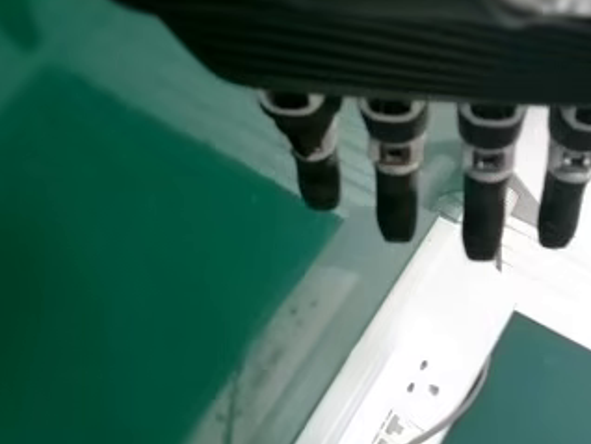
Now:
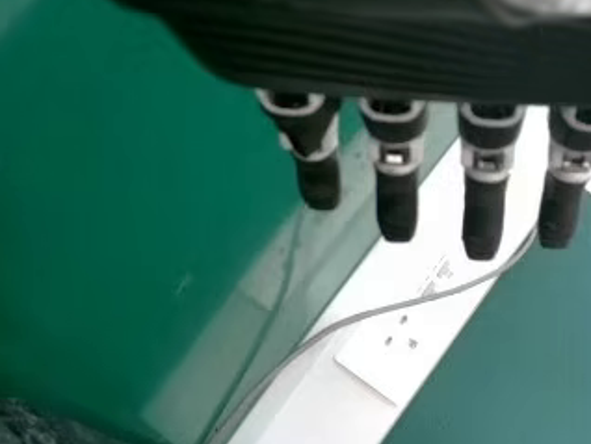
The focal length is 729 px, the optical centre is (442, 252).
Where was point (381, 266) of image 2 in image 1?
[324, 431]
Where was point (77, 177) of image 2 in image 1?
out of view
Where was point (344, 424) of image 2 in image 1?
out of view
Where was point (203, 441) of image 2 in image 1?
out of view
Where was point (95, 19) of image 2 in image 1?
out of view
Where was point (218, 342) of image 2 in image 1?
out of view
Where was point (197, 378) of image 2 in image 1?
out of view
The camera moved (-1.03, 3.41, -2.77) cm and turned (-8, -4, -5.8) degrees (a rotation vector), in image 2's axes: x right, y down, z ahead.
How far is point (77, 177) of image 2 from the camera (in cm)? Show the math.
Same point in image 1: out of view, so can't triangulate
Depth ≈ 22.4 cm
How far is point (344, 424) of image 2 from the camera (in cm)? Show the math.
Same point in image 1: out of view, so can't triangulate
Depth ≈ 49.5 cm
